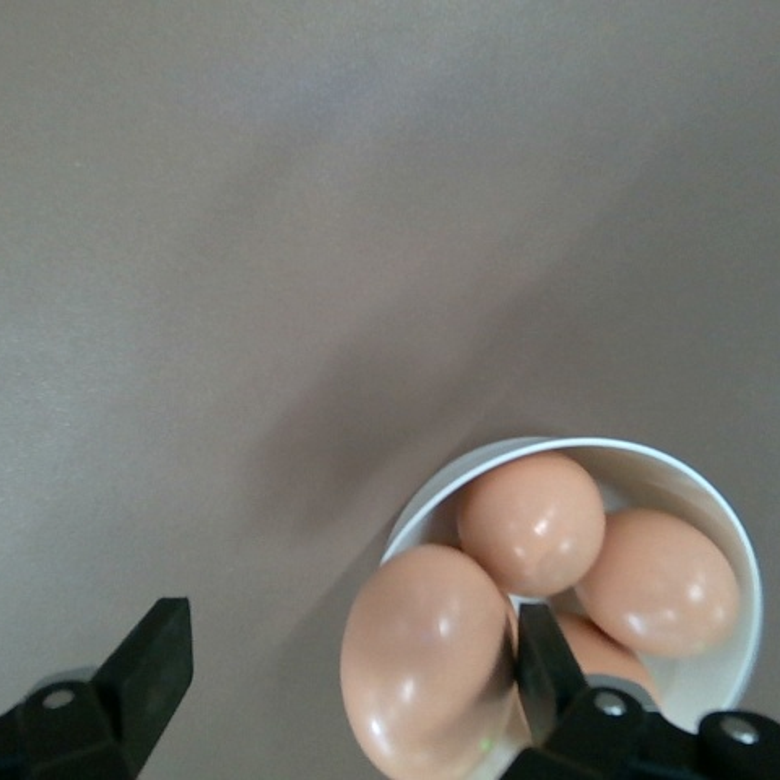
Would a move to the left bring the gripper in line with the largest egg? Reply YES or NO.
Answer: NO
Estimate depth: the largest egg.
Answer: ~13.9 centimeters
